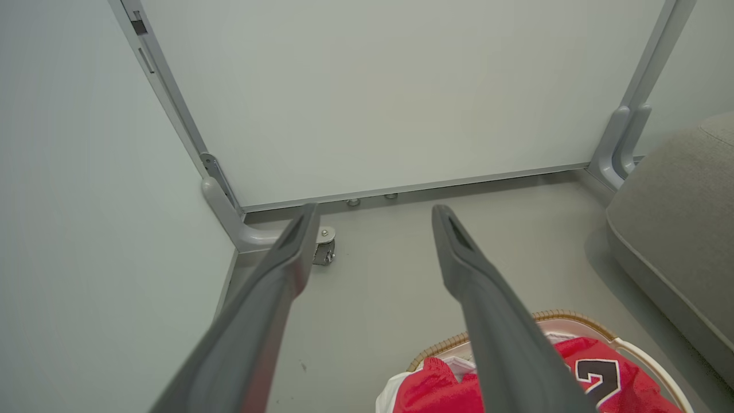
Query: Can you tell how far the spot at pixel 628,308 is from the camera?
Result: About 20.4 inches from the camera.
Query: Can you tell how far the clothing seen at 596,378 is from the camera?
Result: About 12.2 inches from the camera.
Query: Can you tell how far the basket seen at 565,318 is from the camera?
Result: About 14.7 inches from the camera.
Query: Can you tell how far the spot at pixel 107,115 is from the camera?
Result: About 12.0 inches from the camera.
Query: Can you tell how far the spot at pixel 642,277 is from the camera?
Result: About 19.1 inches from the camera.
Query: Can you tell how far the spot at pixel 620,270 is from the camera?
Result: About 22.9 inches from the camera.
